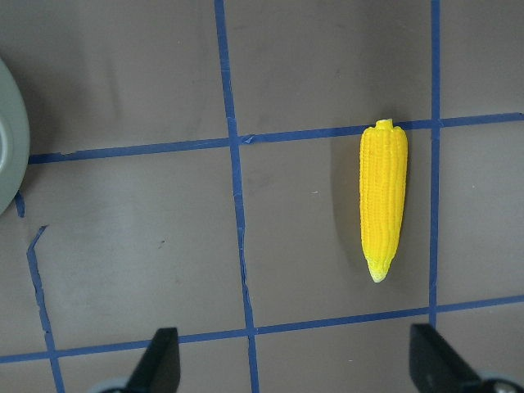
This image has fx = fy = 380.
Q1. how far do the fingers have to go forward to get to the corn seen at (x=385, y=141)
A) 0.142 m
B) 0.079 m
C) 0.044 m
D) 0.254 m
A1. D

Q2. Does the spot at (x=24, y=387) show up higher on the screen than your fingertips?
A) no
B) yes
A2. A

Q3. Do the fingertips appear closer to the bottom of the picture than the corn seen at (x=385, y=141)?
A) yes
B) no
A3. A

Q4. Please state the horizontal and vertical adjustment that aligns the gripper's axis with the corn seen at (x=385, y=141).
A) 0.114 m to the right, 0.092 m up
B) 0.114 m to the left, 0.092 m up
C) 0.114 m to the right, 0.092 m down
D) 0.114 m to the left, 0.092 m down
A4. A

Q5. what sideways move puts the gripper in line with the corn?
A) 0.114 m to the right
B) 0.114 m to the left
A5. A

